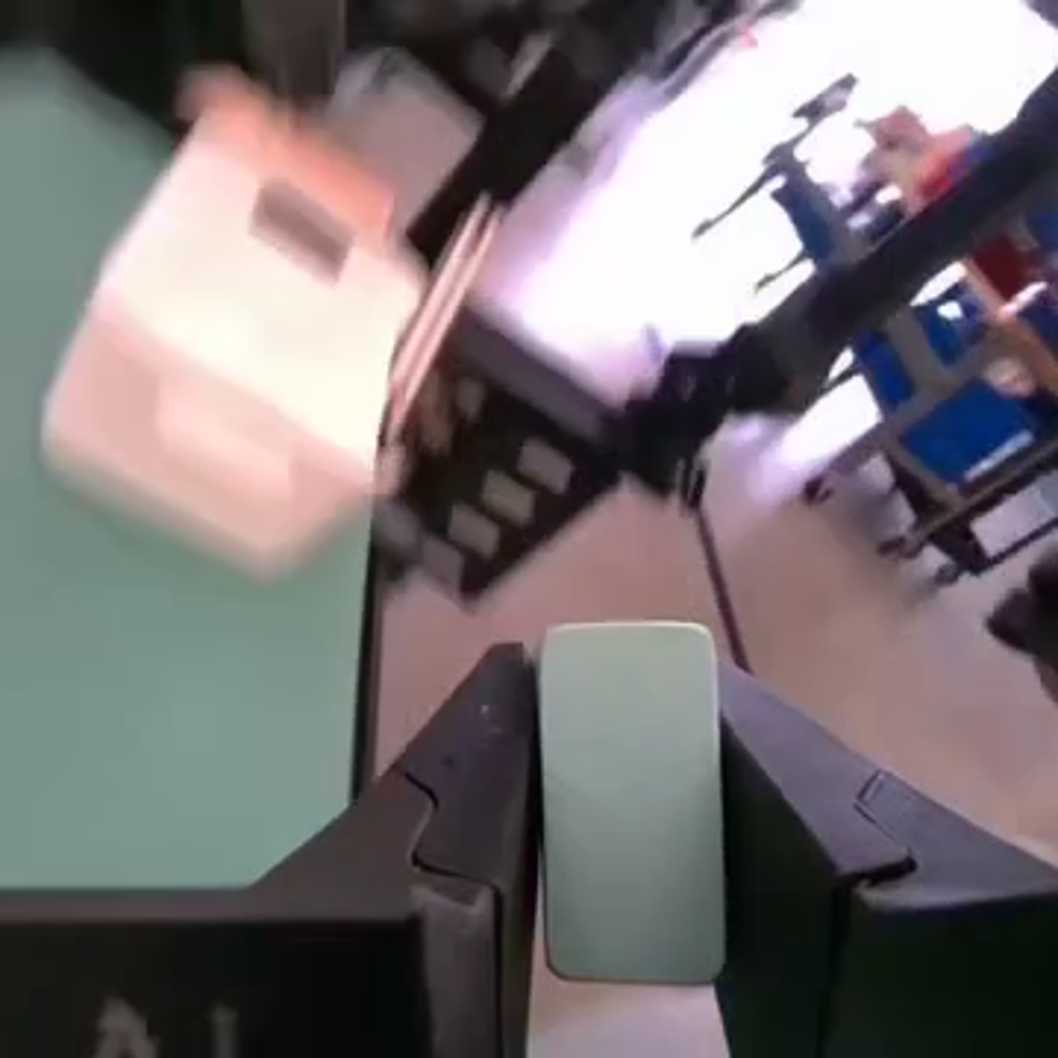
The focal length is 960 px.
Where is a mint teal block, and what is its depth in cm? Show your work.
Pixel: (627, 674)
Endpoints: (627, 623), (636, 979)
Span in the image = √((636 − 627)² + (979 − 623)²) = 356 px
Actual span ≈ 3.1 cm
Distance = focal length × actual span / span in the image = 960 × 3.1 / 356 = 8.4 cm
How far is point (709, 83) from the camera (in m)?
4.36
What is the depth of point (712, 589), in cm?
271.7
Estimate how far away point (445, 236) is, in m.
0.60
